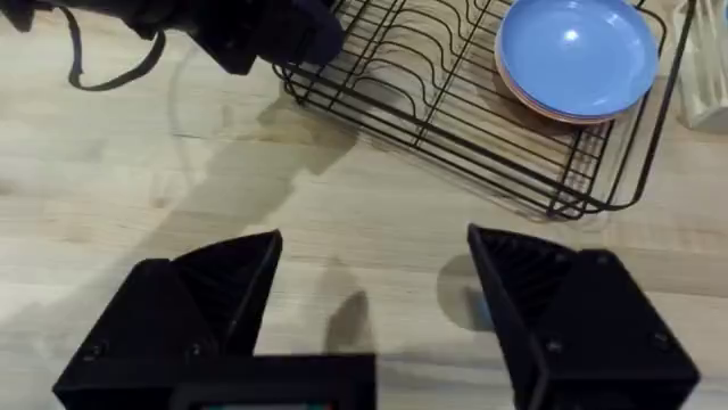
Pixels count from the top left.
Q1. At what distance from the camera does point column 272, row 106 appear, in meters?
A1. 0.503 meters.

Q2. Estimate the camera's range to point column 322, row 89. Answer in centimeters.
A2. 51.0 centimeters.

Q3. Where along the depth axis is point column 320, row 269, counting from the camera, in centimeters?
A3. 43.5 centimeters.

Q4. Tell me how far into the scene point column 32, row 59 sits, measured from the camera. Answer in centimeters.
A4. 52.3 centimeters.

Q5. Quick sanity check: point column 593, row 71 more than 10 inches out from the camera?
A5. Yep.

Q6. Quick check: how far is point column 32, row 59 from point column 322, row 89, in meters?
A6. 0.369 meters.

